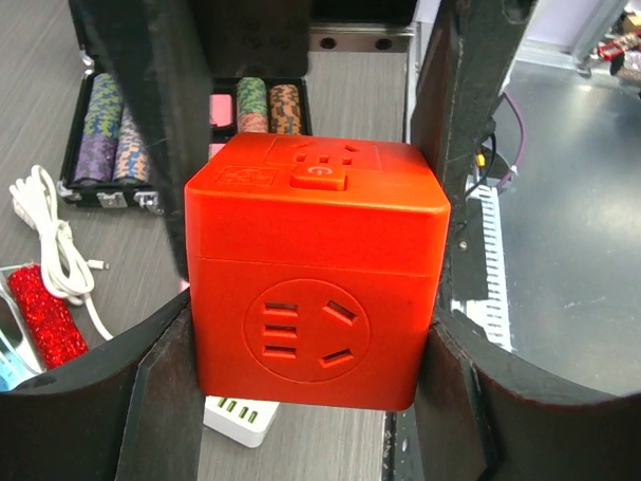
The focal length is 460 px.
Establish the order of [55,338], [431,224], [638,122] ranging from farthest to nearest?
[638,122] → [55,338] → [431,224]

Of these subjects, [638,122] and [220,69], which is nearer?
[220,69]

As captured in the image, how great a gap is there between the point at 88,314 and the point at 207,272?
444 mm

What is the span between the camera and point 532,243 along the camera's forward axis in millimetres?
584

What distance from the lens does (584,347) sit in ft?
1.700

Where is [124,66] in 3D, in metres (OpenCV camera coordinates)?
(-0.048, -0.043, 0.112)

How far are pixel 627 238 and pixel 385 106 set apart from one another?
37.9 cm

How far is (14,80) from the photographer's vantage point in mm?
643

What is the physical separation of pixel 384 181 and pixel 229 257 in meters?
0.041

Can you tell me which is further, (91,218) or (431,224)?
(91,218)

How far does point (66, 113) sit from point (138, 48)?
0.609 metres

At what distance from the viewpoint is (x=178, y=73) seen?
11.8 cm

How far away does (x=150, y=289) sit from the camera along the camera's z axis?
50.8cm

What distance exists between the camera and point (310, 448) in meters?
0.441

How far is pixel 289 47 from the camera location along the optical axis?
15.7 cm

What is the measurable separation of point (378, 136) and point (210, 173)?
22.59 inches

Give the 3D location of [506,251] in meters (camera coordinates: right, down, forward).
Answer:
(0.235, 0.013, 0.574)

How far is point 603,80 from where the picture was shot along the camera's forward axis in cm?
76.2

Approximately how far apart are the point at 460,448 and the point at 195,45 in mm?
130

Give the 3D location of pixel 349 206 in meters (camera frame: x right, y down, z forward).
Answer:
(0.006, -0.007, 0.098)

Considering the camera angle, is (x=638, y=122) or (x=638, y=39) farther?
(x=638, y=39)

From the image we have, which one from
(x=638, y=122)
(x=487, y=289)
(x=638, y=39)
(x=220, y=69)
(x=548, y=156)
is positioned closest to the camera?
(x=220, y=69)

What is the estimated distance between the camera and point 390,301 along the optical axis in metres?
0.108
